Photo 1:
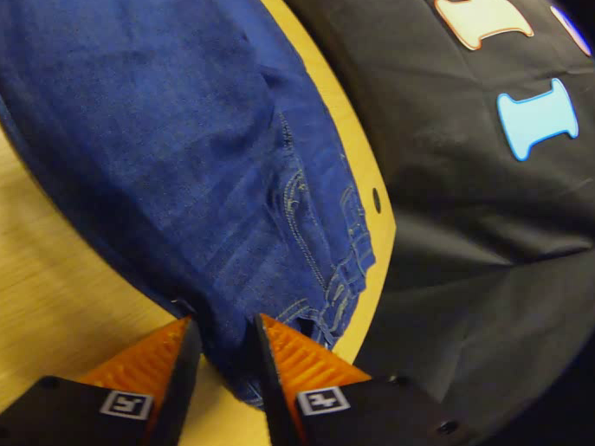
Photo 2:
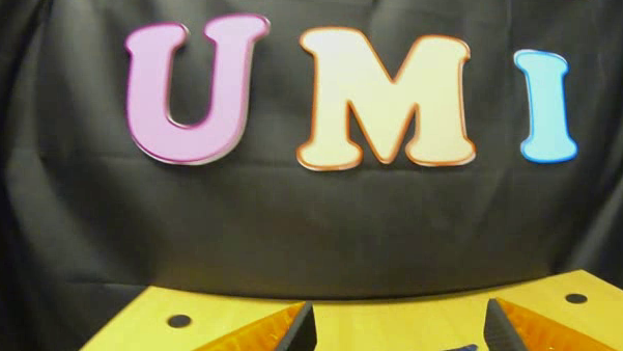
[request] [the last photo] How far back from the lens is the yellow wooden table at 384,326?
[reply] 22.4 inches.
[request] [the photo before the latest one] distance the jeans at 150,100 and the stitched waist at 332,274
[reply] 9.6 inches.
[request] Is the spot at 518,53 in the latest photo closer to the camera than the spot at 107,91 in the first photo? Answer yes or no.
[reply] No.
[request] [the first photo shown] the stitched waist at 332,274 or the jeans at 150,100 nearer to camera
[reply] The jeans.
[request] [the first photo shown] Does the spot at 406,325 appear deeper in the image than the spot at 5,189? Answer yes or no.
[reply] Yes.
